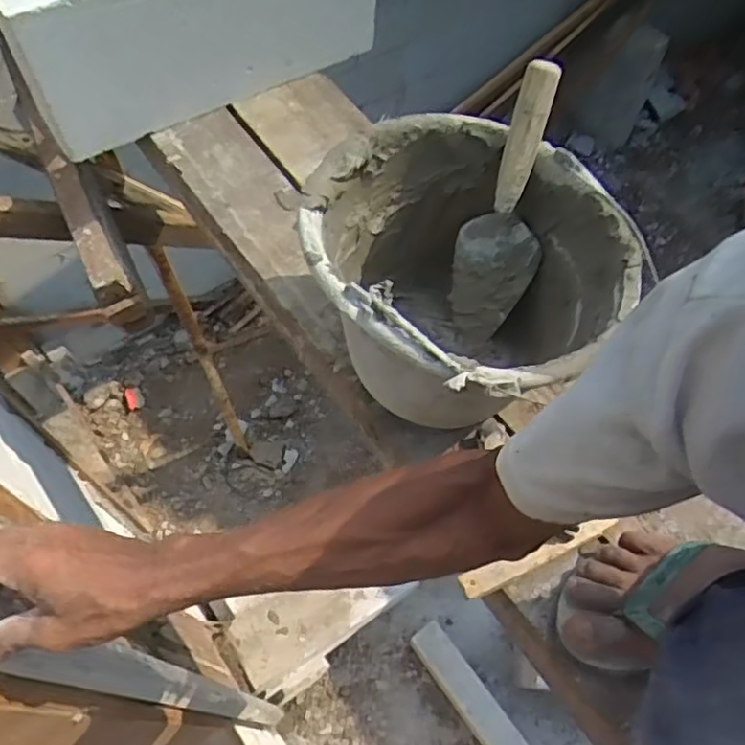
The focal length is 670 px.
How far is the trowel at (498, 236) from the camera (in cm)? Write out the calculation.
Edge pixels: (526, 68), (493, 335)
Actual span: about 26.2 cm
Span in the image = sqrt((526 - 493)^2 + (335 - 68)^2) = 269 px
Depth = focal length * actual span / span in the image = 670 * 26.2 / 269 = 65.3 cm
